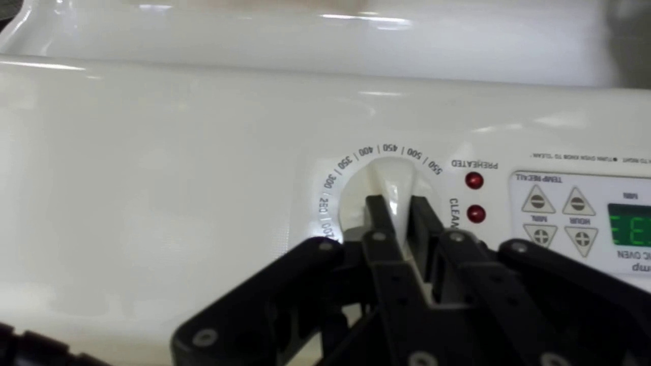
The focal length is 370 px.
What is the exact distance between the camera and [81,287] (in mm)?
182

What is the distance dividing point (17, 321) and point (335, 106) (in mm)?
189

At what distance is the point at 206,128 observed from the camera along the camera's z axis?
202 mm

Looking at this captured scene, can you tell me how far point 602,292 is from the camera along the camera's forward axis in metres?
0.099

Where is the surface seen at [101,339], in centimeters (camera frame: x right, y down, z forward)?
(-10.7, 7.4, 17.7)

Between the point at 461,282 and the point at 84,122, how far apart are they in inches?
8.11

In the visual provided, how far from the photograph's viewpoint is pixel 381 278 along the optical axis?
0.097 m

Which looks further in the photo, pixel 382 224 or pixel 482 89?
pixel 482 89

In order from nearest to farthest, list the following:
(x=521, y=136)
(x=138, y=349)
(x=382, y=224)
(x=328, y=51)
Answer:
1. (x=382, y=224)
2. (x=138, y=349)
3. (x=521, y=136)
4. (x=328, y=51)

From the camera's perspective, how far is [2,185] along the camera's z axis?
19.4cm

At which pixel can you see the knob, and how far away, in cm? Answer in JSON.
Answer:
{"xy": [396, 170], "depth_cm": 18.2}

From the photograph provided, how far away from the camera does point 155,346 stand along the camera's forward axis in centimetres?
17.6

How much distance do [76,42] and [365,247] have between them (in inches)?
12.66

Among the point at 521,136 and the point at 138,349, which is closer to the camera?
the point at 138,349

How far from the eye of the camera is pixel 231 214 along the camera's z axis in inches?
7.48

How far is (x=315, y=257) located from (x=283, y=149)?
0.096 m

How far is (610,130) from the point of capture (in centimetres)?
20.1

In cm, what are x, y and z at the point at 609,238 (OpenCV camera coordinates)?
(14.0, 2.7, 18.7)
